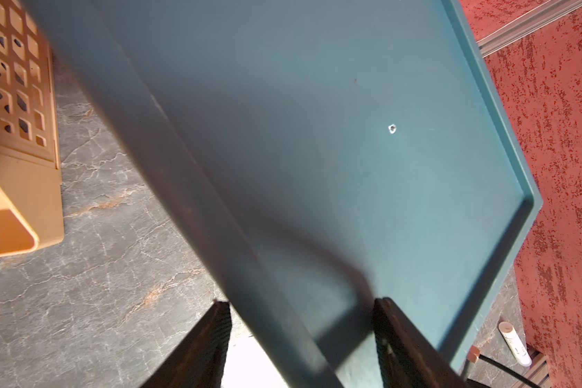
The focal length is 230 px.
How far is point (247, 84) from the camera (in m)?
0.079
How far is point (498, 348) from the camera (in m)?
0.494
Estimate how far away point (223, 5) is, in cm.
7.8
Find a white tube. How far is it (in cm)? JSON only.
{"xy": [506, 329], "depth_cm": 49.2}
